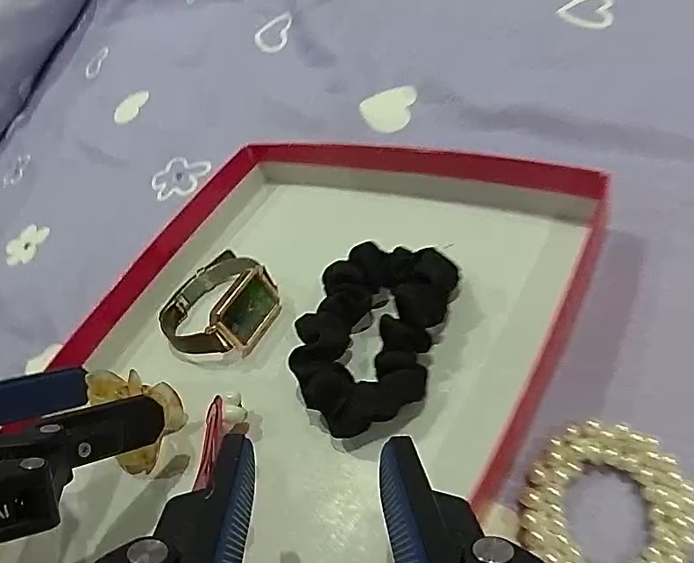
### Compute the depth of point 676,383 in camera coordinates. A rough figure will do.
16 cm

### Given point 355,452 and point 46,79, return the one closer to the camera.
point 355,452

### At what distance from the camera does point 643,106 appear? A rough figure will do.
23 cm

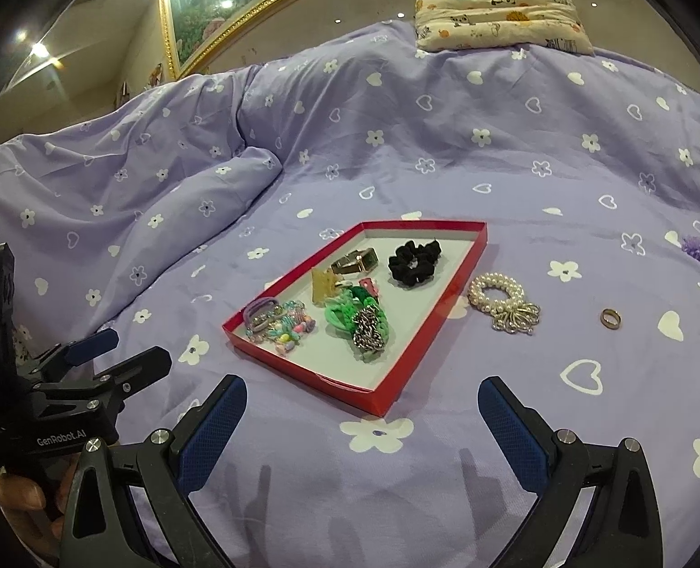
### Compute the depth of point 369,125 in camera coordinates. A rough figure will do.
57 cm

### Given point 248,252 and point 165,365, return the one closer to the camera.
point 165,365

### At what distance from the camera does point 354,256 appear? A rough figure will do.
40 cm

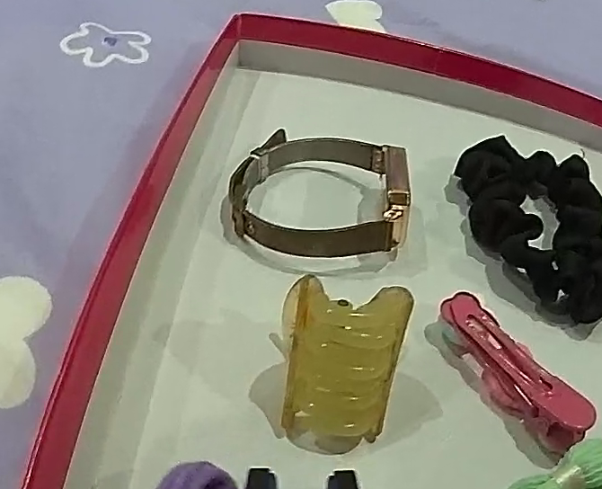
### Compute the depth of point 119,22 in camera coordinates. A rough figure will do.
24 cm

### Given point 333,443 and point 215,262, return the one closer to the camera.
point 333,443

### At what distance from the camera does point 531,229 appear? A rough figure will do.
18 cm

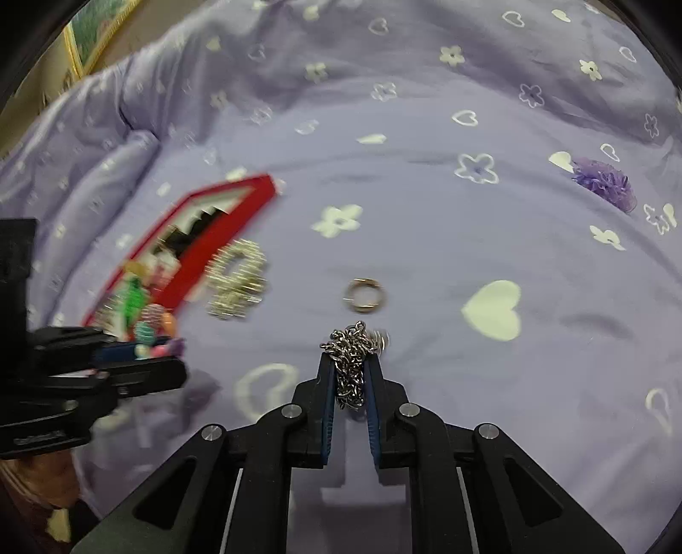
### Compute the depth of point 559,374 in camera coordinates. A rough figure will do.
10 cm

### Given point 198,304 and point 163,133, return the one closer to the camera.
point 198,304

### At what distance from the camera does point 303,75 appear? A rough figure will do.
36 cm

